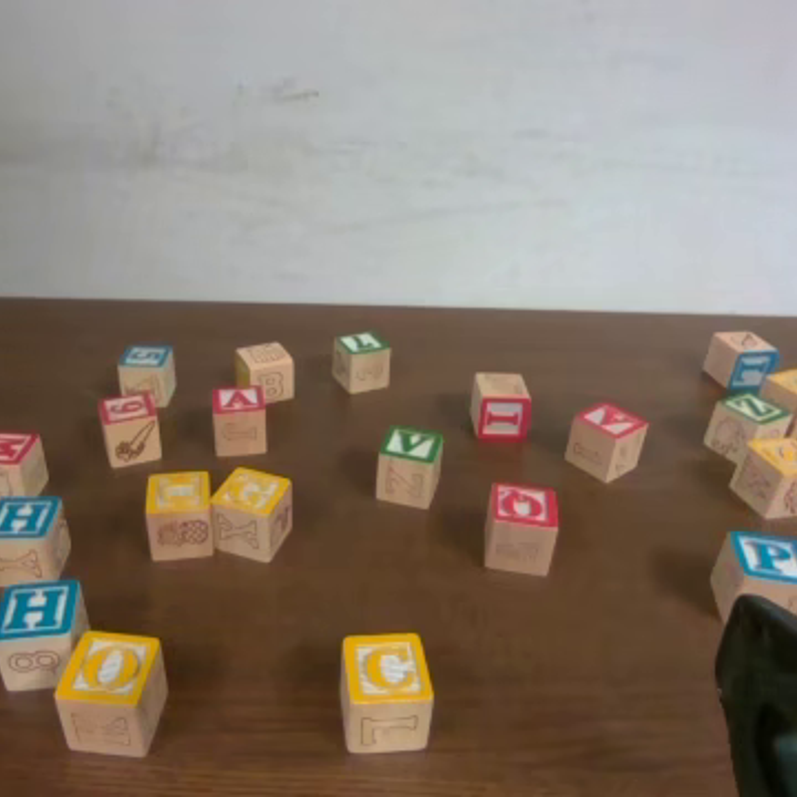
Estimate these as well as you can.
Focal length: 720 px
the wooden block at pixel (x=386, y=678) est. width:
3.2 centimetres
